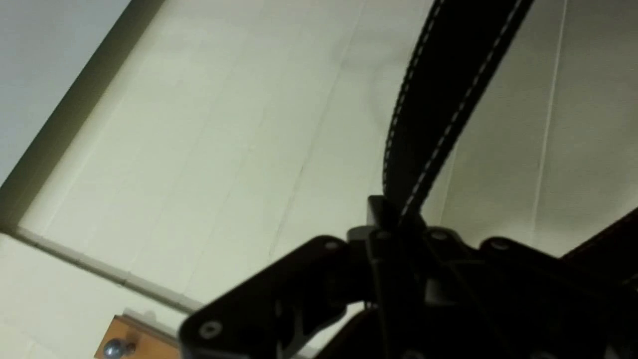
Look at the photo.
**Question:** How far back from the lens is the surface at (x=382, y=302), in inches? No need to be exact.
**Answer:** ~3 in.

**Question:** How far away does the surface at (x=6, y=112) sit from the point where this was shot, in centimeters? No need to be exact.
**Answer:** ~49 cm.

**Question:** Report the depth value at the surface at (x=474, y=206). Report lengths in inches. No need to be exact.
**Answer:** ~14 in.

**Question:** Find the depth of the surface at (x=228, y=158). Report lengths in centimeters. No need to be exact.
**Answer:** ~47 cm.

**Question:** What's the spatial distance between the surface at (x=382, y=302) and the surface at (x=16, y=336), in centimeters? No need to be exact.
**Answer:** ~54 cm.

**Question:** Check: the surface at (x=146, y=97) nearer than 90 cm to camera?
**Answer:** Yep.

